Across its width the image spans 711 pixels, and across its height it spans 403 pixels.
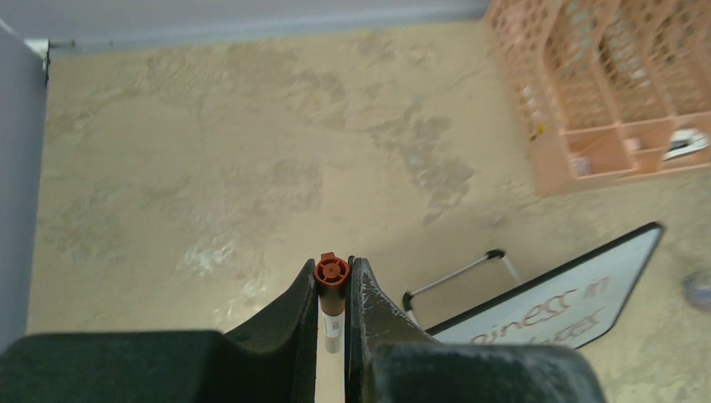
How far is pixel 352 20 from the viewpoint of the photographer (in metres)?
0.590

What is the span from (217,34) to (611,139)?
60.4 cm

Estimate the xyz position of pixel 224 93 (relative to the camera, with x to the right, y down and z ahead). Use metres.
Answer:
(-0.209, -0.170, 0.548)

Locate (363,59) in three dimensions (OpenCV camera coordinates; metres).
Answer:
(0.004, -0.233, 0.576)

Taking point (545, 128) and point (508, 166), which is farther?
point (508, 166)

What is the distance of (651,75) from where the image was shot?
502mm

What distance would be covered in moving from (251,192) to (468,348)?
506 millimetres

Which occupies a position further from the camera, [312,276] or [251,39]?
[251,39]

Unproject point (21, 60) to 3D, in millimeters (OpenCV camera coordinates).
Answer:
(-509, -217, 536)

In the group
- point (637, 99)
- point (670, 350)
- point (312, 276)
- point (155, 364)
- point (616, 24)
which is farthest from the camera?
point (616, 24)

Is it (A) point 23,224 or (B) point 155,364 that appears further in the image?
(A) point 23,224

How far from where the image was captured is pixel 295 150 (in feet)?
1.739

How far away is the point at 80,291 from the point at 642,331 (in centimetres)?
75.5

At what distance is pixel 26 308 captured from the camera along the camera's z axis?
1.514ft

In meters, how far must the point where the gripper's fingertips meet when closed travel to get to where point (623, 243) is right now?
0.292

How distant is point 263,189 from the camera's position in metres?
0.513

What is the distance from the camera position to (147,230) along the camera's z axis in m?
0.490

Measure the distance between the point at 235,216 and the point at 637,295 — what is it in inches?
22.61

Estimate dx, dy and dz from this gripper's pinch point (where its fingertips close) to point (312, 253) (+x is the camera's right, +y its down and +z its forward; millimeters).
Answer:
(-58, 41, 345)

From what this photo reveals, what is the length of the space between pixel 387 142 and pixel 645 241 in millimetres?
333

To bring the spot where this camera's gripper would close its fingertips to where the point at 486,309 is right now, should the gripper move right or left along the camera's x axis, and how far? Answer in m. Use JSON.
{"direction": "right", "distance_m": 0.113}

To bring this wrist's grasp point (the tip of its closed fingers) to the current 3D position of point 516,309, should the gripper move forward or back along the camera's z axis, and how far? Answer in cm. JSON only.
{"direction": "forward", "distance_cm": 17.0}

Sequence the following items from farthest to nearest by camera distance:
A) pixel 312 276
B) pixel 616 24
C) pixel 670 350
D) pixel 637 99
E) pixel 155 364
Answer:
pixel 616 24, pixel 637 99, pixel 670 350, pixel 312 276, pixel 155 364

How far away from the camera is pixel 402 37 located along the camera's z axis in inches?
23.25

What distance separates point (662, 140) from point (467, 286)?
1.105 feet

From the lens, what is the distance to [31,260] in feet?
1.560

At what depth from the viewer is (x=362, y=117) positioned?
21.63 inches
